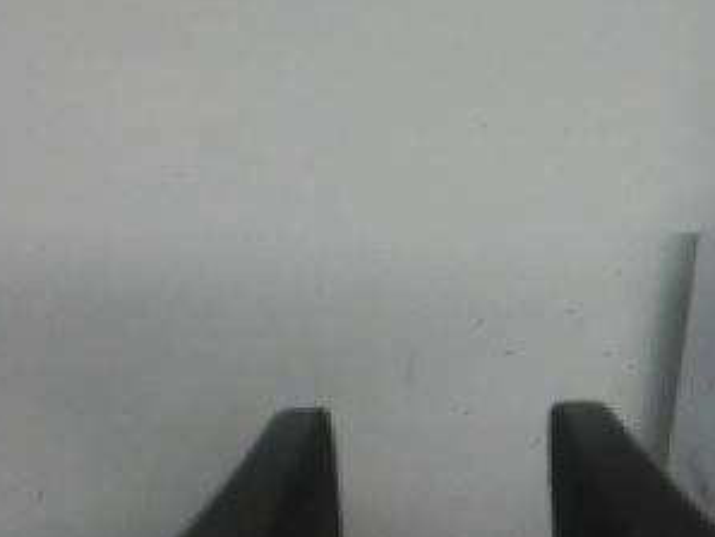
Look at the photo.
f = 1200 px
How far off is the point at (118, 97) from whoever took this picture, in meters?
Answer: approx. 0.247 m
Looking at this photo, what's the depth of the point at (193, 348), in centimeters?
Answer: approx. 26.5 cm
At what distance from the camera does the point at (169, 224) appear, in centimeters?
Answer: approx. 25.7 cm
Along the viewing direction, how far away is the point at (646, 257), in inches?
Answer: approx. 11.8 in
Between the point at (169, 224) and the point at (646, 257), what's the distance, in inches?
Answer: approx. 4.8 in
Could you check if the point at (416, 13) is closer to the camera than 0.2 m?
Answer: no
